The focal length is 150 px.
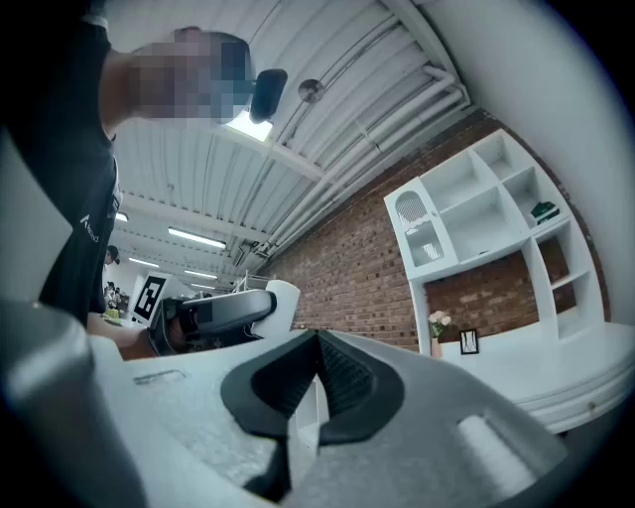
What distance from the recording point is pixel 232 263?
4.377 m

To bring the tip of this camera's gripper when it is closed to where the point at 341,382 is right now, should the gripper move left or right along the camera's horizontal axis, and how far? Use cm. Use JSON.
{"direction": "right", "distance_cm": 2.1}

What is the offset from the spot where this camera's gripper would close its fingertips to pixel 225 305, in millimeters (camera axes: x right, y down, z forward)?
(-81, -2, 20)

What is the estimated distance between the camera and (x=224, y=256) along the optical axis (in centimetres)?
427.6

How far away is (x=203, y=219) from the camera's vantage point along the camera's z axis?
2658mm

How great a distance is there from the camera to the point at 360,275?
1.546m

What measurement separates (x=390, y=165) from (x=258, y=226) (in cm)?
277.7

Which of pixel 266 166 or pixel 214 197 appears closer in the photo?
pixel 266 166

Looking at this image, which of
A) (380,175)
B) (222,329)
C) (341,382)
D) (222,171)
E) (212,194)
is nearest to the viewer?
(341,382)

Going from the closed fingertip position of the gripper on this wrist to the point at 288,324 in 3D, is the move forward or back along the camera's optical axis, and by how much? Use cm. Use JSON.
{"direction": "forward", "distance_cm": 3.7}

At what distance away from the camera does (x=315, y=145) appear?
5.451 ft

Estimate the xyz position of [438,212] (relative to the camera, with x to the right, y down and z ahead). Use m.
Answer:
(0.736, -0.238, 0.747)

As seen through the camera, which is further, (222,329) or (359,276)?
(359,276)

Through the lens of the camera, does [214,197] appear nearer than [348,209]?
No

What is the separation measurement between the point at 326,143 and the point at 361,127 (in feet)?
1.688

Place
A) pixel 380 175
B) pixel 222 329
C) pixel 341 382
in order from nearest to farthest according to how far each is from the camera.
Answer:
pixel 341 382, pixel 222 329, pixel 380 175

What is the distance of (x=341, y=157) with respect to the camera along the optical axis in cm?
175.1

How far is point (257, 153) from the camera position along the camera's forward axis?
1701 millimetres

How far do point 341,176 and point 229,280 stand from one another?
5.535m

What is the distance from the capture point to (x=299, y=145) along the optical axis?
1646 millimetres

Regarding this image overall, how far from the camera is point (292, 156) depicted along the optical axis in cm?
164.0

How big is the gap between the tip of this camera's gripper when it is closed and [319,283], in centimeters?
199.1

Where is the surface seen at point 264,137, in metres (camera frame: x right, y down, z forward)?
(-0.502, -1.094, 1.177)

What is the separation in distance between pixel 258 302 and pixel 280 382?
8.4 cm

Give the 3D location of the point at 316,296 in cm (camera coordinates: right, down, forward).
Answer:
(-1.4, 62.7, 205.7)

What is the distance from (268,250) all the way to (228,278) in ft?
10.306

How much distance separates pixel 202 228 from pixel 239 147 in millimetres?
2382
